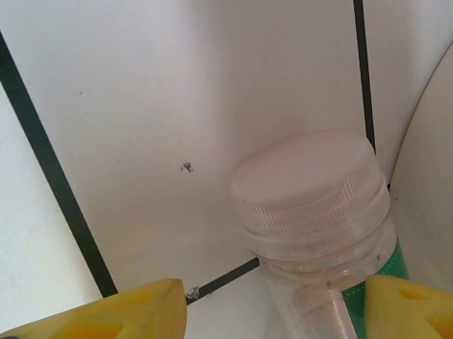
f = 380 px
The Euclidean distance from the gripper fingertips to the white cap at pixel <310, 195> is 2.7 cm.
